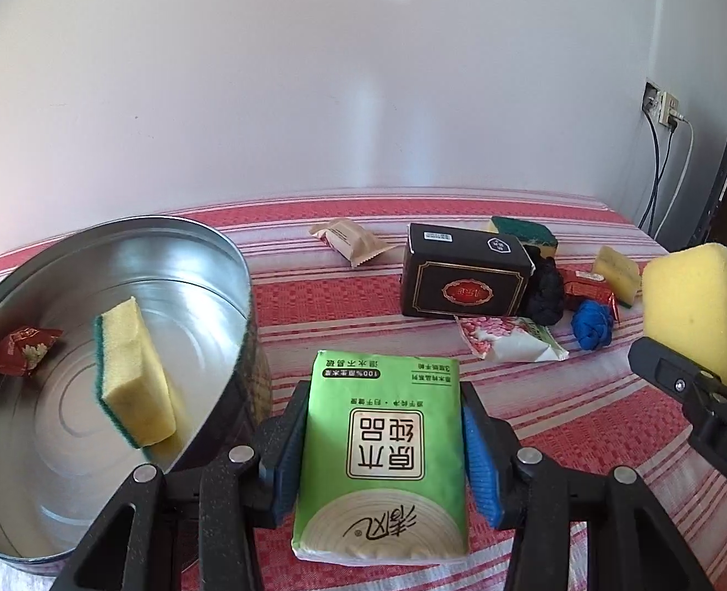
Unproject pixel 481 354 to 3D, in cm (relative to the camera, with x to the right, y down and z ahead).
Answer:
(8.5, 4.3, 23.4)

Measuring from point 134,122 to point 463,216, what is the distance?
47.8 cm

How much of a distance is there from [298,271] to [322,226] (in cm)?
6.2

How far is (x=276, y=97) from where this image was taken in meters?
0.380

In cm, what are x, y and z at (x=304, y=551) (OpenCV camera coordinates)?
(-1.7, 7.0, 7.4)

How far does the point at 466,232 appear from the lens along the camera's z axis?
0.247 m

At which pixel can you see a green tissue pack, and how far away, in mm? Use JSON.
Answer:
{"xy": [381, 460], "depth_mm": 90}

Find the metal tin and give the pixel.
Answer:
[203, 247]

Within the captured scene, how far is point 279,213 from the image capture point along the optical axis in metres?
0.419

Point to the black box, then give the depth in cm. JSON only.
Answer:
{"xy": [464, 275], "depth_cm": 22.9}

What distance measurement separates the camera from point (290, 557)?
0.397ft

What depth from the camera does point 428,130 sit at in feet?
1.481

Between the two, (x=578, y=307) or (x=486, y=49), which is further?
(x=486, y=49)

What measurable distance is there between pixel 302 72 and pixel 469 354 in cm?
38.7

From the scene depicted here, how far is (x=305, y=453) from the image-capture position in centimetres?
9.3

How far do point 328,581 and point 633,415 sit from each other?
24.4 centimetres

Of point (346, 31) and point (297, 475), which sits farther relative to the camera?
point (346, 31)

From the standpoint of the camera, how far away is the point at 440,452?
9.1 centimetres

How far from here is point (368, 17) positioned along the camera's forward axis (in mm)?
328

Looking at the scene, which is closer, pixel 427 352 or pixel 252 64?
pixel 427 352
